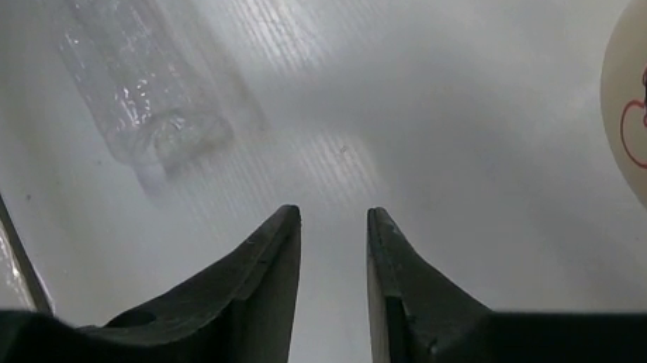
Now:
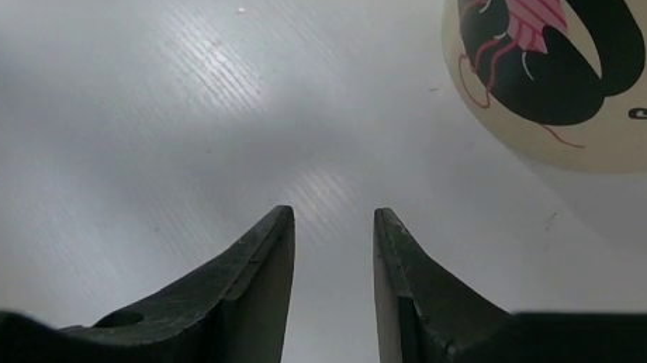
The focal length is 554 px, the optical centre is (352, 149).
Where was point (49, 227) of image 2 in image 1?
[154, 200]
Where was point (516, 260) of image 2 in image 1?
out of view
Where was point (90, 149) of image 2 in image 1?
[210, 121]
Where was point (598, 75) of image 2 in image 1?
out of view
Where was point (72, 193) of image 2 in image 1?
[184, 167]
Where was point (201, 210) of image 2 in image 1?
[327, 215]
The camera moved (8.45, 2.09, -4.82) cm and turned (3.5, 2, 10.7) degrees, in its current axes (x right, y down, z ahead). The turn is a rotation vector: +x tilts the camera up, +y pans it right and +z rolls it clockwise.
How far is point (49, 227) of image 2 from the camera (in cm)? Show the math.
Match in image 1: (154, 200)
Lens distortion: small
Without the rotation = (154, 200) rotated by (-3.5, -2, -10.7) degrees = (146, 274)
Disparity in x = 146 - 49 = 97 px
Pixels from centre = 146 - 352 = -206 px
Depth = (focal length * move right - pixels from centre * move ahead) / disparity = (554 * 8.45 - (-206) * (-4.82)) / 97 = (4681.3 - 992.92) / 97 = 3688.38 / 97 = 38.0 cm
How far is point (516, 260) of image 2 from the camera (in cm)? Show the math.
Match in image 1: out of view, so can't triangulate
Depth: about 35.3 cm
